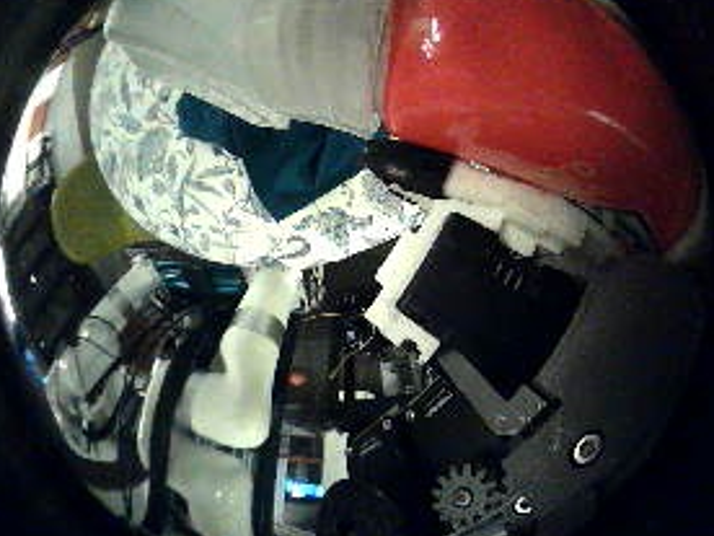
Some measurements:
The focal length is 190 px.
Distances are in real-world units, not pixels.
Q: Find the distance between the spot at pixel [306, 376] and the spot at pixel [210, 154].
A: 293cm or so.
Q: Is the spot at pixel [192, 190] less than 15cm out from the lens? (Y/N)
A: N
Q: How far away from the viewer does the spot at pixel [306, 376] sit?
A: 256cm from the camera.
